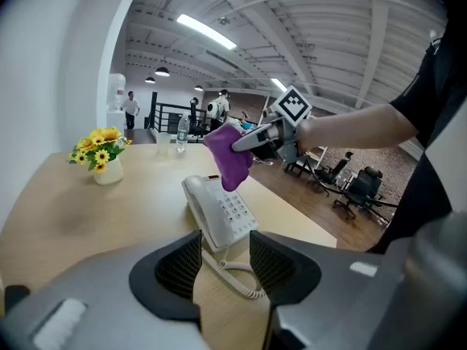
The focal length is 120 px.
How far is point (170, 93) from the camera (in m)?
4.82
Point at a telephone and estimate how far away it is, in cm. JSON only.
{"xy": [225, 220], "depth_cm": 27.4}
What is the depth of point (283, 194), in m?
2.24
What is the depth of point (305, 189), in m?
2.73
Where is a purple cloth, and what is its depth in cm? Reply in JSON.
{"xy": [233, 164], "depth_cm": 25.9}
